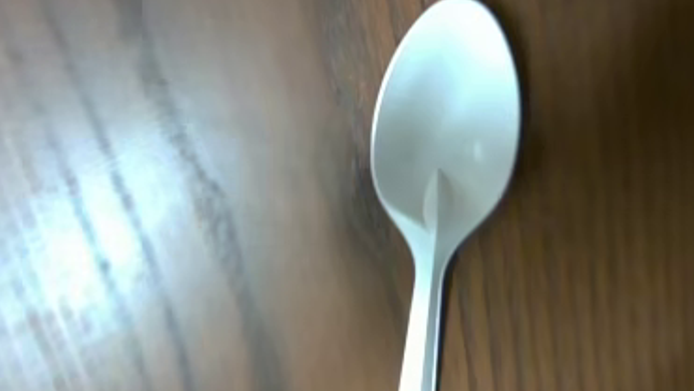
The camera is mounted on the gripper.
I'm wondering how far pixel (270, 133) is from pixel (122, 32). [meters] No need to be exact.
Roughly 0.04 meters in a straight line.

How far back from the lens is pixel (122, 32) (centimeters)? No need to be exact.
It's roughly 16 centimeters from the lens.

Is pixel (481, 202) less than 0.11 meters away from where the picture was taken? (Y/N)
N.

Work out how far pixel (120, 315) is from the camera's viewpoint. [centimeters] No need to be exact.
I'd estimate 18 centimeters.

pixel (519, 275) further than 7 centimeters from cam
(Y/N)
Y.

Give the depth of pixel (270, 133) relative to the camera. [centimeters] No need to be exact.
Maybe 17 centimeters.

